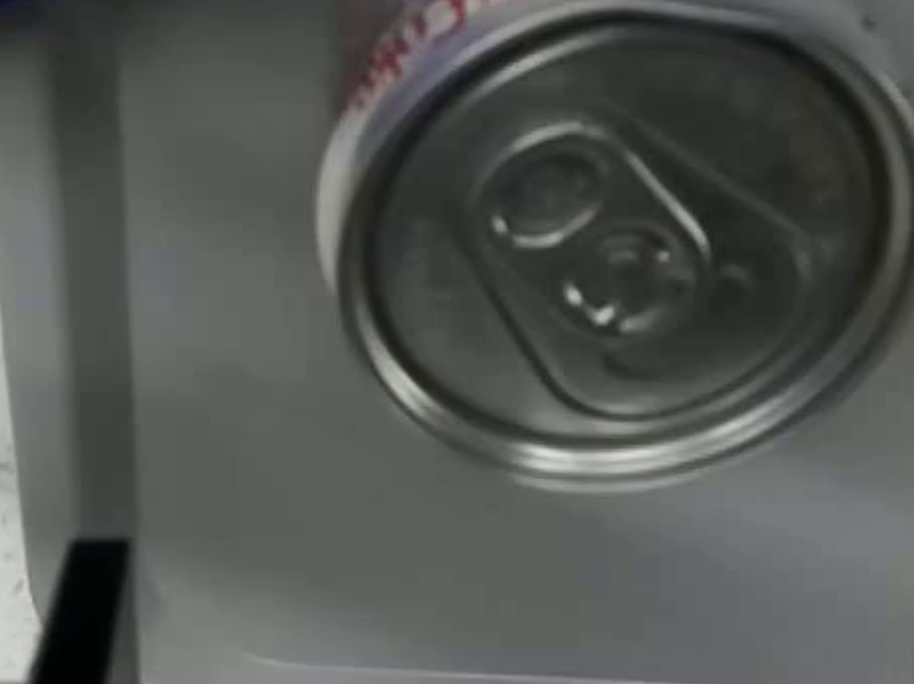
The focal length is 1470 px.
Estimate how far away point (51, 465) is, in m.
0.276
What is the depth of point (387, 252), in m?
0.137
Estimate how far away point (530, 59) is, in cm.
12.4
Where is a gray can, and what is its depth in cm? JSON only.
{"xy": [621, 165], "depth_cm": 13.0}
